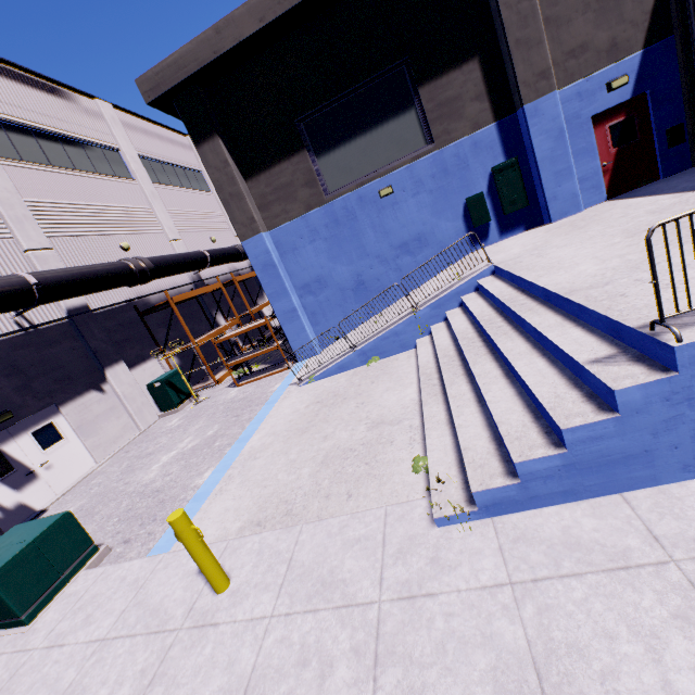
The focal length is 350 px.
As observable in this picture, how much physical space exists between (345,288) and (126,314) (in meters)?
9.86

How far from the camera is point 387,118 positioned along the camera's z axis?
11.4 m

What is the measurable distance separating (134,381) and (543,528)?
15.2 m

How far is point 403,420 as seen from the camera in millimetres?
6582

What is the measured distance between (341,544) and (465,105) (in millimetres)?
12511

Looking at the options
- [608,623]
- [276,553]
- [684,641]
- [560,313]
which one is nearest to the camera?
[684,641]

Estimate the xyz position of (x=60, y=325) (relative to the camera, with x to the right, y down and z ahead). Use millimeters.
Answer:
(-10280, -797, 12438)

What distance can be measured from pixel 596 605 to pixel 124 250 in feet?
63.9

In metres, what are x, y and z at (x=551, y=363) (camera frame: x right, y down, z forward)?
(2.63, 0.20, 4.48)

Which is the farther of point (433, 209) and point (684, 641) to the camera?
point (433, 209)

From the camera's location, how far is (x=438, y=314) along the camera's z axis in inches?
379

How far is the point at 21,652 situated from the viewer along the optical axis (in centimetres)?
479

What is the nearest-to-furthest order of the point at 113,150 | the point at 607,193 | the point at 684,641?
the point at 684,641
the point at 607,193
the point at 113,150

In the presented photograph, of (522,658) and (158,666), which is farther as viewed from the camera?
(158,666)

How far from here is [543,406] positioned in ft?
12.4

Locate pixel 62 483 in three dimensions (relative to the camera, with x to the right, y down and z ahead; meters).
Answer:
(-9.00, 4.30, 10.97)

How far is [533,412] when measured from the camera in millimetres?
4133

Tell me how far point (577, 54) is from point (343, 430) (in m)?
12.2

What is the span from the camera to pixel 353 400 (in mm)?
8398

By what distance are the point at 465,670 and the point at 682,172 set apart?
45.9 feet

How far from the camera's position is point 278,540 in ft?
15.7

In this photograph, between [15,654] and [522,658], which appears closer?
[522,658]

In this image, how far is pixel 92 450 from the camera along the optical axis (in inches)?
475
